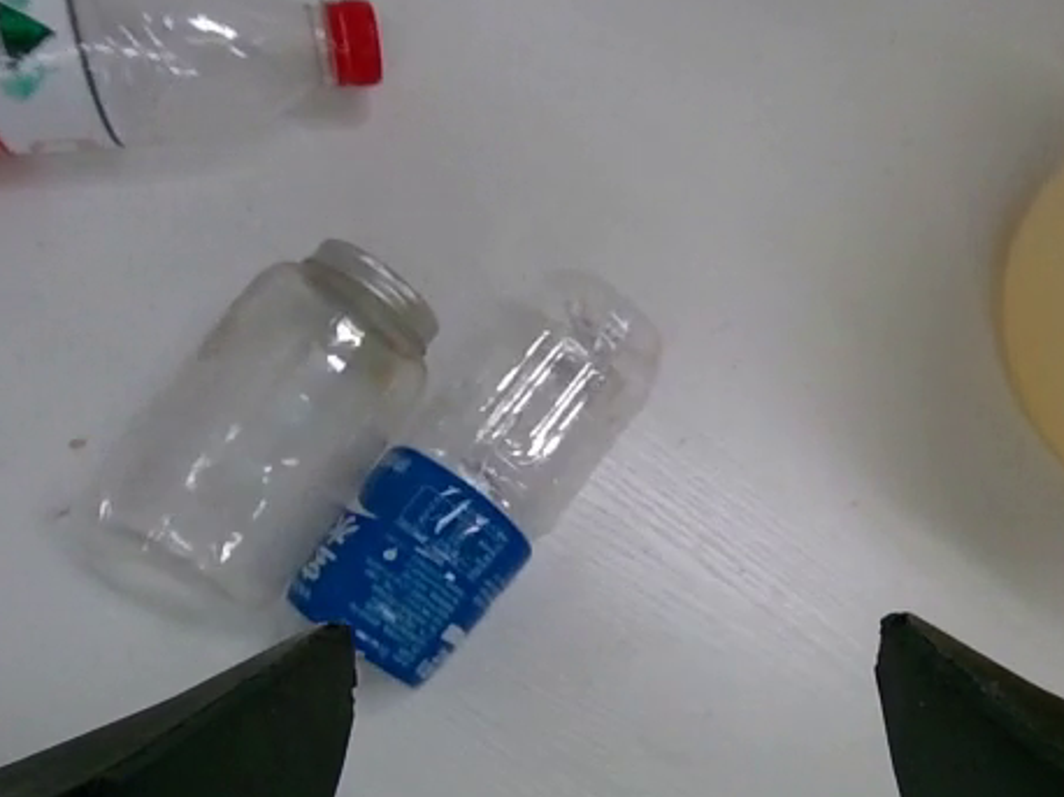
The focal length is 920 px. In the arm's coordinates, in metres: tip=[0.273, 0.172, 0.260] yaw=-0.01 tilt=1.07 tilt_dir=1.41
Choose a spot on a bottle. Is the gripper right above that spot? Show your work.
Bottle: at (407, 570)
Where the gripper would land: (483, 665)
Gap right in the picture: about -0.032 m
Gap up in the picture: about 0.032 m
Picture right, in the arm's axes = (cos(yaw), sin(yaw)) = (cos(-0.01), sin(-0.01)) = (1.000, -0.010)
Picture up, in the arm's axes = (-sin(yaw), cos(yaw)) = (0.010, 1.000)
Move = gap right * picture right + gap up * picture up = -0.032 * (1.000, -0.010) + 0.032 * (0.010, 1.000) = (-0.032, 0.032) m
New position = tip + move = (0.273, 0.172) + (-0.032, 0.032) = (0.241, 0.204) m
Length of the move = sqrt((-0.032)^2 + 0.032^2) = 0.045 m
Lined up (within 0.02 m)? 0.045 >= 0.02, so no
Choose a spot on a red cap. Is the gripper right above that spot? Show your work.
Red cap: at (351, 24)
Where the gripper would land: (483, 665)
Gap right in the picture: about -0.061 m
Gap up in the picture: about 0.247 m
Picture right, in the arm's axes = (cos(yaw), sin(yaw)) = (cos(-0.01), sin(-0.01)) = (1.000, -0.010)
Picture up, in the arm's axes = (-sin(yaw), cos(yaw)) = (0.010, 1.000)
Move = gap right * picture right + gap up * picture up = -0.061 * (1.000, -0.010) + 0.247 * (0.010, 1.000) = (-0.059, 0.248) m
New position = tip + move = (0.273, 0.172) + (-0.059, 0.248) = (0.214, 0.420) m
Length of the move = sqrt((-0.059)^2 + 0.248^2) = 0.255 m
Lined up (within 0.02 m)? 0.255 >= 0.02, so no
